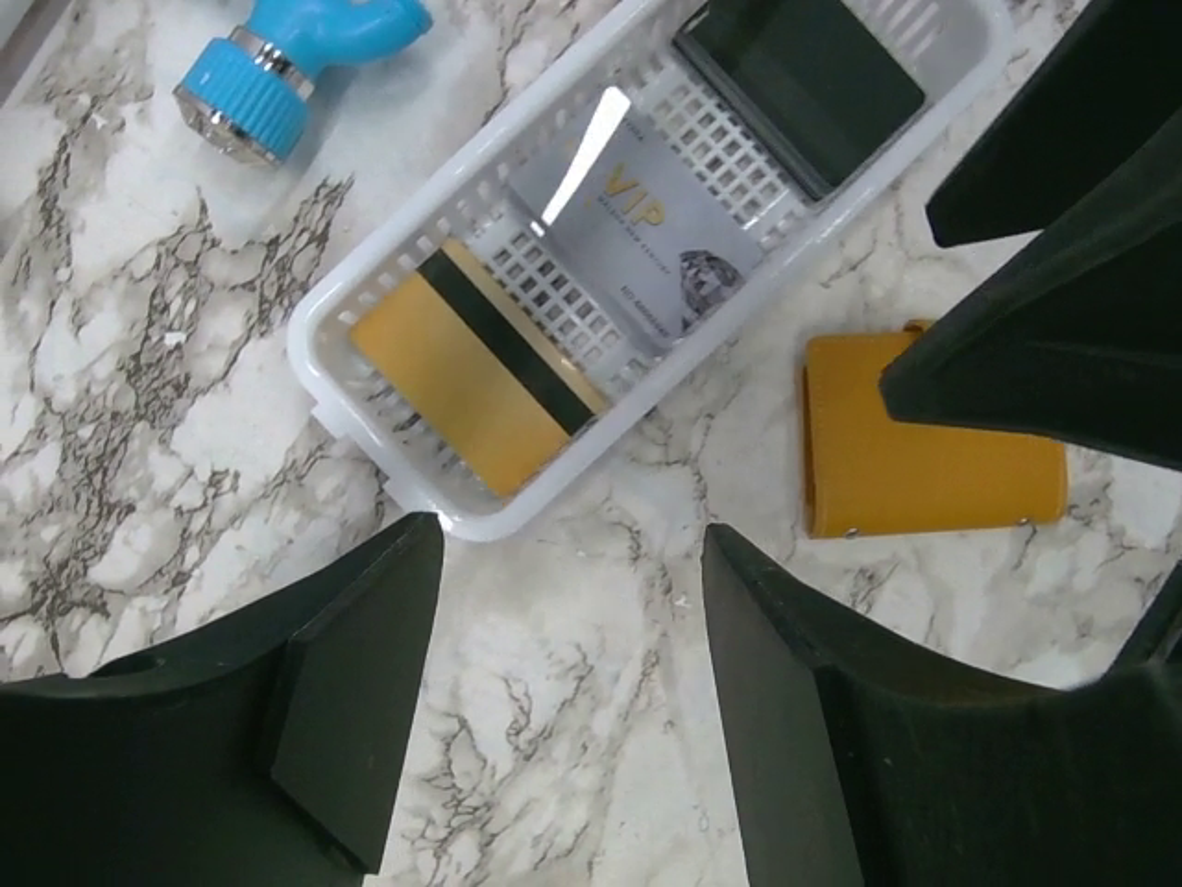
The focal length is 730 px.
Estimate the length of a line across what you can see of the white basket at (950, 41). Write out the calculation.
Actual size ≈ 10.8 cm
Opposite edges: (540, 78), (752, 312)
Size in pixels = √((752 - 540)² + (312 - 78)²) = 316 px
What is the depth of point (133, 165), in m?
0.274
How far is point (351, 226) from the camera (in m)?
0.281
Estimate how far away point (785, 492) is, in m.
0.296
